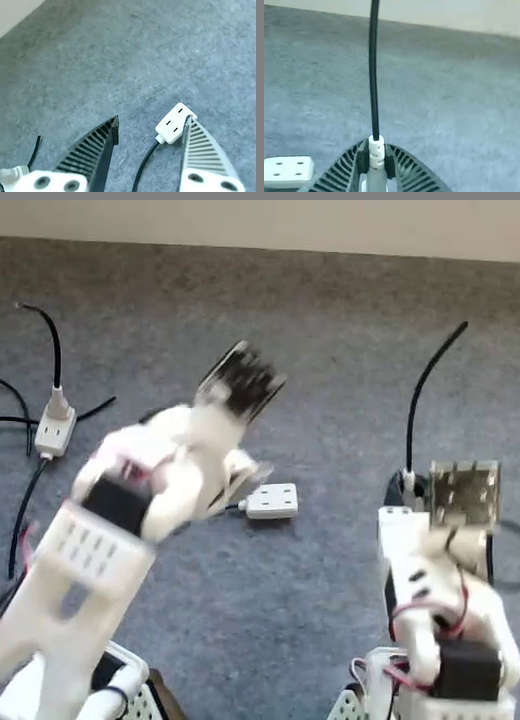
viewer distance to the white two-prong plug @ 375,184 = 0.117m
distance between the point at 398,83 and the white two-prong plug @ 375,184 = 0.216m
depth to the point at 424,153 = 0.258m
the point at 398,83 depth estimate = 0.322m
